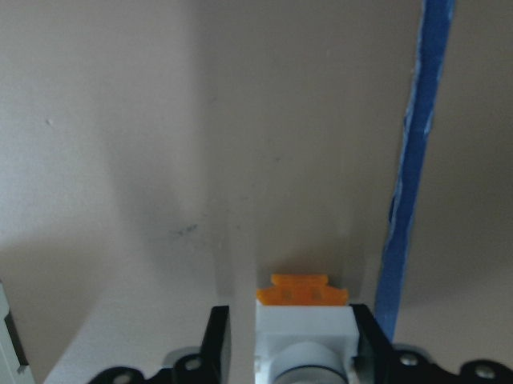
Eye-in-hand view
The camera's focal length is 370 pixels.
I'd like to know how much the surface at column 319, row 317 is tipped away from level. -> 88 degrees.
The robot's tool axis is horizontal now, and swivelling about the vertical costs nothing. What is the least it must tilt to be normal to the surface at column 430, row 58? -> 90 degrees.
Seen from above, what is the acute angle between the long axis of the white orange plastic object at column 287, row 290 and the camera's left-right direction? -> 7 degrees.
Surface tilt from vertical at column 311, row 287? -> 4 degrees.
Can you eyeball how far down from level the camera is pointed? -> 65 degrees.
